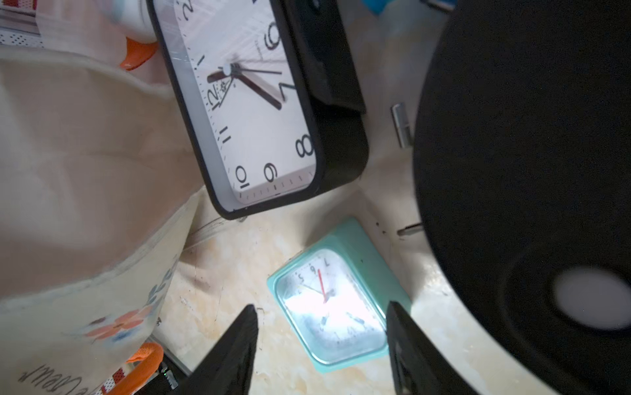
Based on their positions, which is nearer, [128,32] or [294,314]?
[294,314]

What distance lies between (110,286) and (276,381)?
0.599 ft

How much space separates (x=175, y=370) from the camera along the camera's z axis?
0.44 m

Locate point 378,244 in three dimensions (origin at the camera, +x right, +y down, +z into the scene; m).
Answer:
(0.036, 0.027, 0.129)

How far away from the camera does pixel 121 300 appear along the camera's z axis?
0.16 metres

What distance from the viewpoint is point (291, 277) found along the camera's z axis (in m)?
0.12

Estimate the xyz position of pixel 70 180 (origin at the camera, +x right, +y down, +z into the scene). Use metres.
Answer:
(-0.145, -0.008, 0.130)

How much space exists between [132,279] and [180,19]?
0.16 meters

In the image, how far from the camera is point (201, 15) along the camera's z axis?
0.13m

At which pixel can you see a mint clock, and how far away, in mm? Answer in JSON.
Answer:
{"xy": [334, 300], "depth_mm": 111}

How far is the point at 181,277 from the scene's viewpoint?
32.9 cm

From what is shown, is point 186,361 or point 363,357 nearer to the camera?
point 363,357

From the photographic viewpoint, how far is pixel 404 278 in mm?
124

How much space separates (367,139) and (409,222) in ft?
0.15

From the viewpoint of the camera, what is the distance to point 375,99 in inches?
4.43

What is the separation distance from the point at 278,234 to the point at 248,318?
9.3cm

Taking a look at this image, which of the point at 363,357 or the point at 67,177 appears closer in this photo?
the point at 363,357

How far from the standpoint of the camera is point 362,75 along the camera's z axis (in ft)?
0.37
